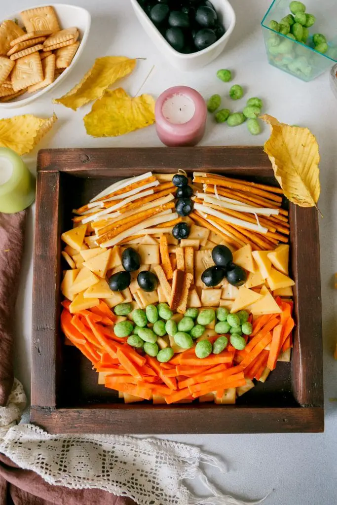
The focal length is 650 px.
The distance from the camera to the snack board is 637 mm.
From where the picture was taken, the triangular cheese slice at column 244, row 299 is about 625 mm away.
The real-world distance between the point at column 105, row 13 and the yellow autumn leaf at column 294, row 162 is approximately 262 mm.
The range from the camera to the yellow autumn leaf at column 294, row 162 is 637 mm.
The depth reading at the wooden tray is 652 mm.
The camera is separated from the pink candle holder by 637 mm.
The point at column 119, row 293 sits 637 mm from the camera.
